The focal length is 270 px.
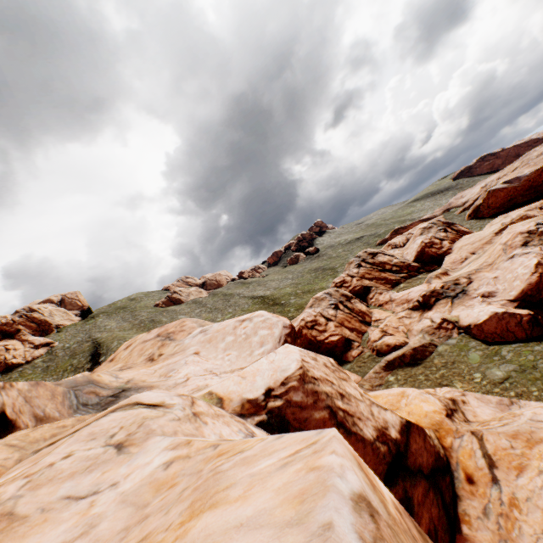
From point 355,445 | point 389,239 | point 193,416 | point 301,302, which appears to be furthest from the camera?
point 389,239

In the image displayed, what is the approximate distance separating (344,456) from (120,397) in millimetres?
14313

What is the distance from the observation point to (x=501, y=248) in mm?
34656

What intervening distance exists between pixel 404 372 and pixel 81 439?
98.4 ft

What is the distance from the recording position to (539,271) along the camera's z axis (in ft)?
87.3

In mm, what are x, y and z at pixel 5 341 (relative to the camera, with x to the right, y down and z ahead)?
(-69680, 18337, 71125)

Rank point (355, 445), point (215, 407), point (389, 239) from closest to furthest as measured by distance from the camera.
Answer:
1. point (215, 407)
2. point (355, 445)
3. point (389, 239)

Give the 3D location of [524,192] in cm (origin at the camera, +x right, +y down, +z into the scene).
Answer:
(5174, -1621, 5547)

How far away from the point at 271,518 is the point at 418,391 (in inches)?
787

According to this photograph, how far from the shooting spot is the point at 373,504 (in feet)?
7.85

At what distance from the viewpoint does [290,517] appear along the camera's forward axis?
1.99 metres

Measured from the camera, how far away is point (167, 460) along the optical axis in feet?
16.5

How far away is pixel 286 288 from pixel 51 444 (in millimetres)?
67973

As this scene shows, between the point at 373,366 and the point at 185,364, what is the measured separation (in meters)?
23.7

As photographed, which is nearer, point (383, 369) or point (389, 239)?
point (383, 369)

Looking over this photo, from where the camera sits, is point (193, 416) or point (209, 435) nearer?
point (209, 435)

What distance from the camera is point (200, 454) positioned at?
189 inches

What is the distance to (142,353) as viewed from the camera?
2230 centimetres

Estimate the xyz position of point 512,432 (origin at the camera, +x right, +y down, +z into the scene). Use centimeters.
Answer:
(1288, 858, 1448)

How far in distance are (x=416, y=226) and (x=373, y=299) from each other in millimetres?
39094

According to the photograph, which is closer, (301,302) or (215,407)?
(215,407)

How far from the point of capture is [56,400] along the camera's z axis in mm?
11797

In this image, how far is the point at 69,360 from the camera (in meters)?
64.6
